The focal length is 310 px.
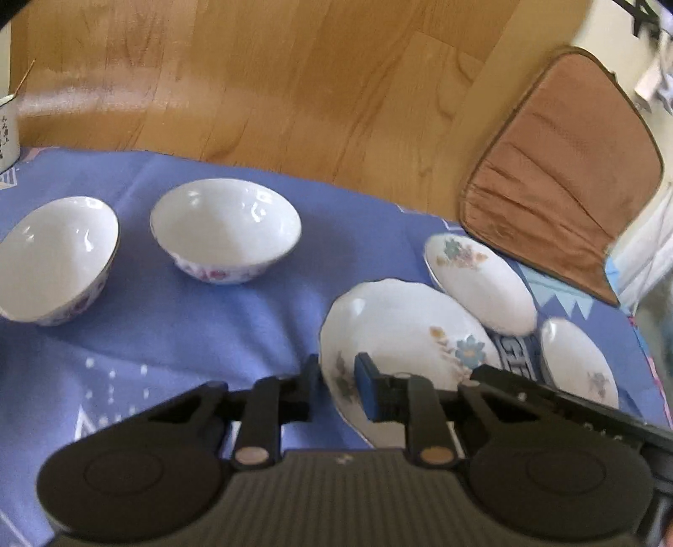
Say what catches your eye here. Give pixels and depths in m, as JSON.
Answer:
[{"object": "desk", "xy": [202, 336], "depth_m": 0.193}]

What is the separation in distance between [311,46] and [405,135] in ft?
0.67

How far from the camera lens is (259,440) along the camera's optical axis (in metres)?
0.06

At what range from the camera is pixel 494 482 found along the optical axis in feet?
0.15

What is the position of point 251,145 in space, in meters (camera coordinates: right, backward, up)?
(-0.141, -0.429, 0.219)

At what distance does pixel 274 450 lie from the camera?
2.36 inches

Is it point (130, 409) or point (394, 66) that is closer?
point (130, 409)

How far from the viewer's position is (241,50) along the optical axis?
336 mm

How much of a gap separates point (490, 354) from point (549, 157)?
455mm

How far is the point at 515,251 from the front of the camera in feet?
1.34

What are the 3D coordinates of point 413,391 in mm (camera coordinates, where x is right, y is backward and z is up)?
(22, -95, -33)

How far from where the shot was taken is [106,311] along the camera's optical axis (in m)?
0.18

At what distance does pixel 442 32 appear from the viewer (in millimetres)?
335

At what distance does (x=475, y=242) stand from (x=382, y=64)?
0.30 m

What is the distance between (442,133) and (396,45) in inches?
6.46

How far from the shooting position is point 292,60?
36.0 centimetres

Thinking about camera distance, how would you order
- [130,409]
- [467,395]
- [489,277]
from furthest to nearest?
1. [489,277]
2. [130,409]
3. [467,395]
